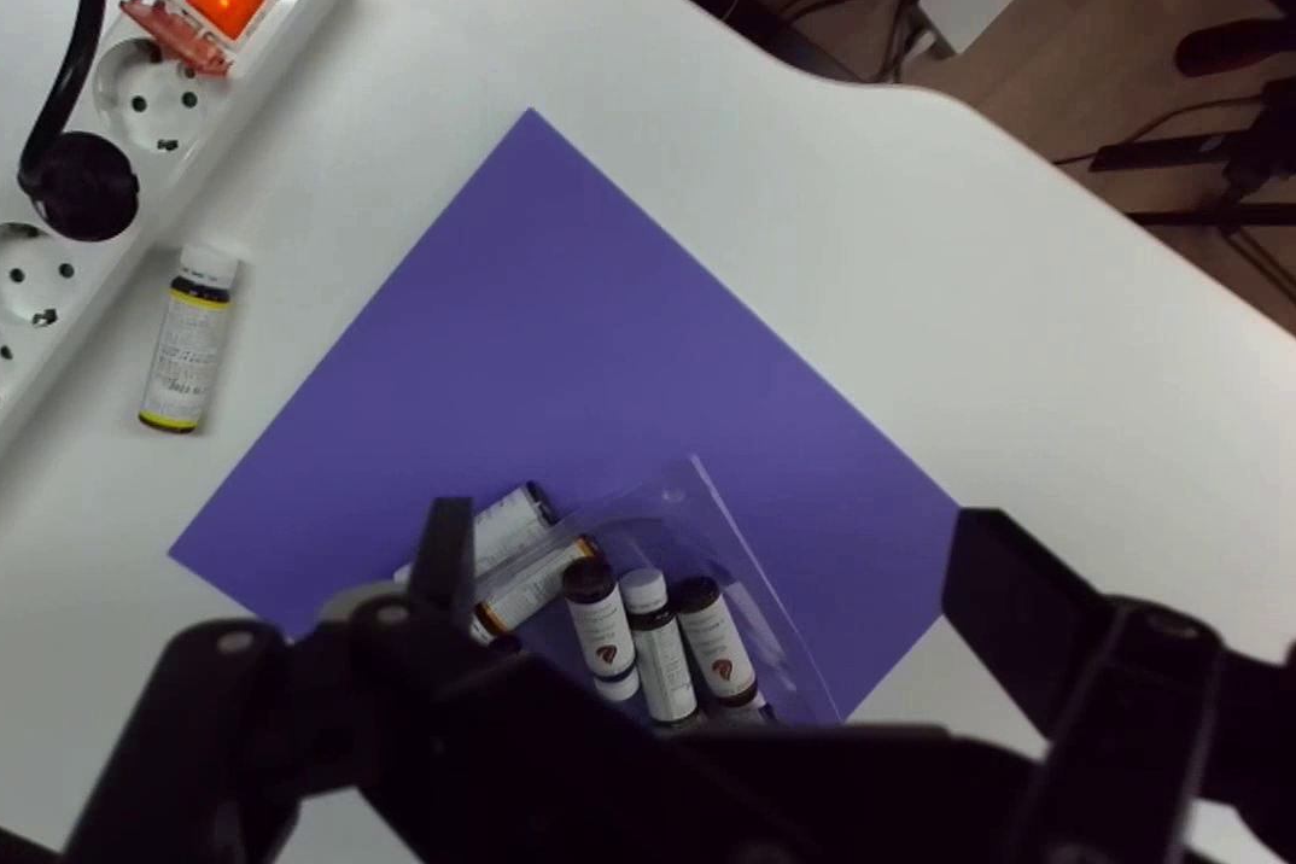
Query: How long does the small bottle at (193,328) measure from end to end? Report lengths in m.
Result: 0.079 m
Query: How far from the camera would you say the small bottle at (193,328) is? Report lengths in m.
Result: 0.366 m
